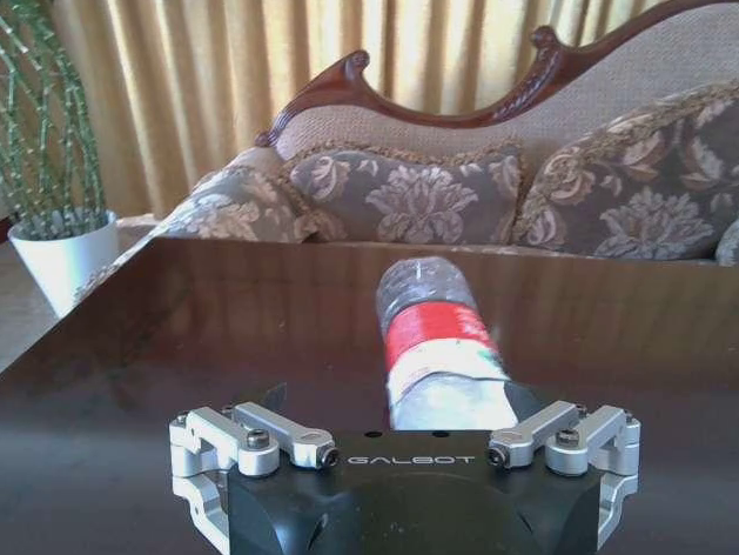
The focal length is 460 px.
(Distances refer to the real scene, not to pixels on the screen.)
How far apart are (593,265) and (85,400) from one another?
0.421m

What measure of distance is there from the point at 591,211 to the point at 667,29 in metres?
0.595

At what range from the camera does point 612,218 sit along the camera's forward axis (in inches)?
50.09

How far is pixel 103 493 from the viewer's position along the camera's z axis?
230mm

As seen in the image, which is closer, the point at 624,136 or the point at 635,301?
the point at 635,301

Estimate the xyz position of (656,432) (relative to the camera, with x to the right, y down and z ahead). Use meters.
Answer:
(0.167, 0.090, 0.264)

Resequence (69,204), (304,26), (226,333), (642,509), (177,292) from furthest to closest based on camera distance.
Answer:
(304,26)
(69,204)
(177,292)
(226,333)
(642,509)

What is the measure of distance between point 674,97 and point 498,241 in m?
0.599

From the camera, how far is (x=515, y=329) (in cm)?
34.6

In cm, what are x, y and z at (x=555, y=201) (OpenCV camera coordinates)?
(52.5, -21.4, 130.3)

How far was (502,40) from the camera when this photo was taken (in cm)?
184.5

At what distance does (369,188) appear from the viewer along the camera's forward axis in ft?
4.363

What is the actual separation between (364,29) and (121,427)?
6.443 ft

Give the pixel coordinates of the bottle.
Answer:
[441,349]

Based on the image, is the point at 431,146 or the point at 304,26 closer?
the point at 431,146

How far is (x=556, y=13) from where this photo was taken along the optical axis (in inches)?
70.64

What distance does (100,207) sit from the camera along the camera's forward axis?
1676 millimetres

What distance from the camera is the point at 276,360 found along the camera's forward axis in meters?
0.314
